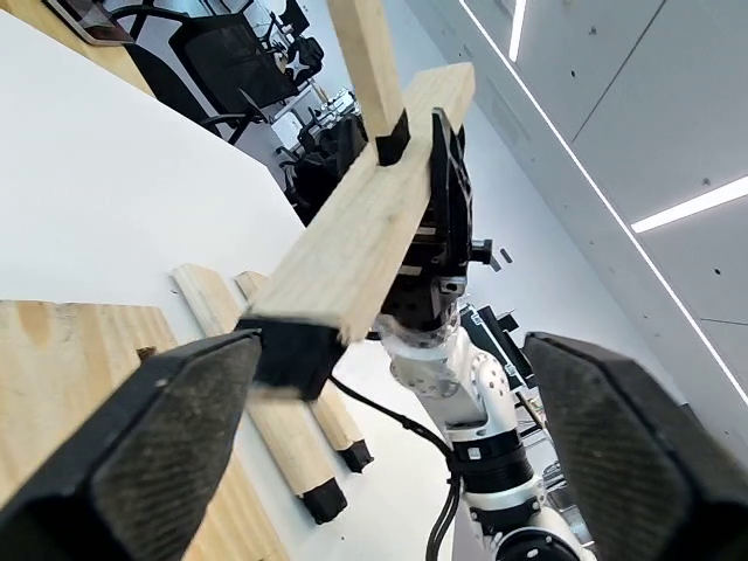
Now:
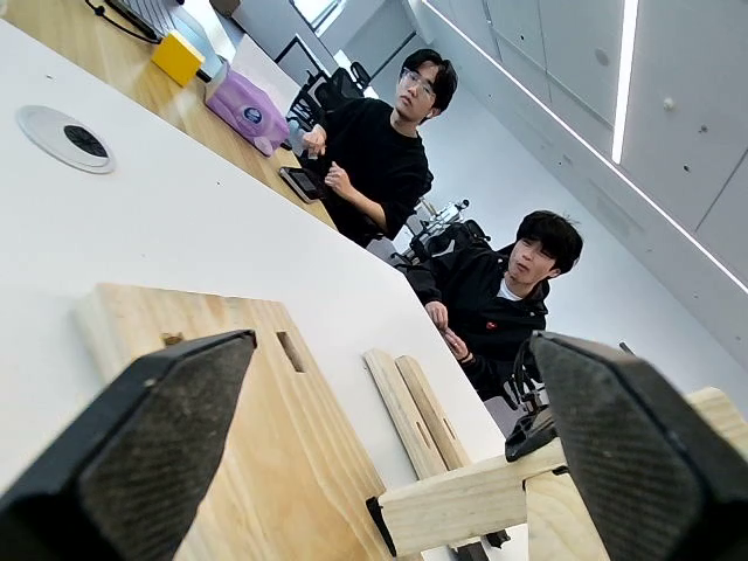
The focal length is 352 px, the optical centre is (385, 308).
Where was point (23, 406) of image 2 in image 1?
out of view
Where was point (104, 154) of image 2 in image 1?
out of view
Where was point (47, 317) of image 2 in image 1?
out of view
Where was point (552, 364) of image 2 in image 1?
on the gripper
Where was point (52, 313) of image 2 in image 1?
out of view
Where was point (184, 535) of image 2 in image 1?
on the gripper
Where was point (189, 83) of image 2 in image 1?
out of view
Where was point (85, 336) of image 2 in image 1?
out of view
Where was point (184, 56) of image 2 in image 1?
out of view
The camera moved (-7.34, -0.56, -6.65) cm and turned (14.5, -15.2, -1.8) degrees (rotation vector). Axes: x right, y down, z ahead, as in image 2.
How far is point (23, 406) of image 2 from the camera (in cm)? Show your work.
Same point in image 1: out of view, so can't triangulate
Depth ≈ 14.5 cm
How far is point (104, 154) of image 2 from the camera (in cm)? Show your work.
Same point in image 1: out of view, so can't triangulate
Depth ≈ 27.7 cm
